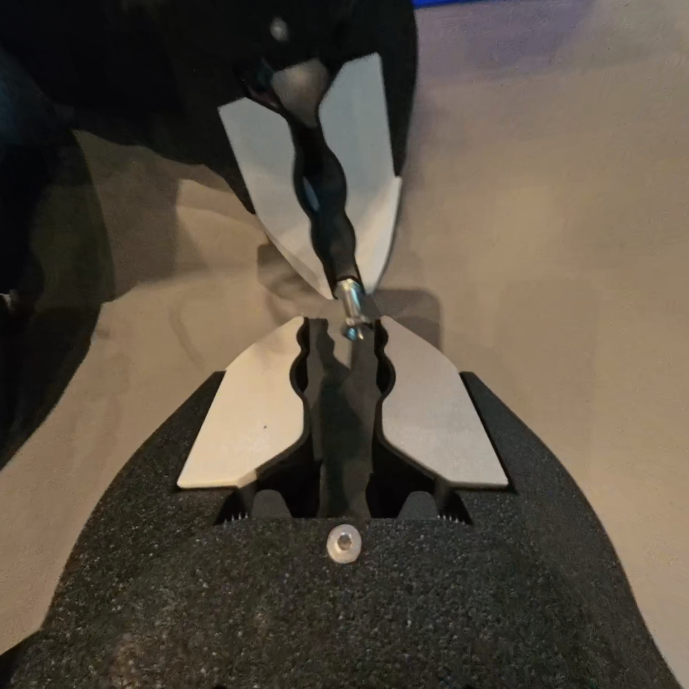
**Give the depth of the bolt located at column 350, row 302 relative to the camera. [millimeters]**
145 millimeters

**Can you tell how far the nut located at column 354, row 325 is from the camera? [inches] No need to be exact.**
5 inches

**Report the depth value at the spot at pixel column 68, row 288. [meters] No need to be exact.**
0.17 meters

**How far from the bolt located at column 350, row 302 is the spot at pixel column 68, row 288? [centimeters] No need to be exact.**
16 centimeters

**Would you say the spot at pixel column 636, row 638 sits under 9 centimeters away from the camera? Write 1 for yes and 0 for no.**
1

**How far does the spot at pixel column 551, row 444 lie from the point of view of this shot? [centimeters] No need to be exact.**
15 centimeters

